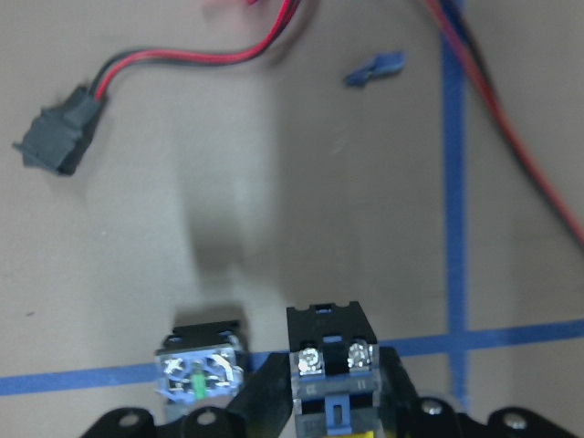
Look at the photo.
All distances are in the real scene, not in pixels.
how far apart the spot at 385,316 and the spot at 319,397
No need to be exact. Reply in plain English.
As the crow flies, the spot at 385,316 to the spot at 319,397 is 8 centimeters.
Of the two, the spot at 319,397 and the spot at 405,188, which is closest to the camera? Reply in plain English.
Between the spot at 405,188 and the spot at 319,397, the nearer to the camera turns out to be the spot at 319,397.
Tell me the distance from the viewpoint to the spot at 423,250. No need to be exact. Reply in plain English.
The photo places the spot at 423,250 at a depth of 20 centimeters.
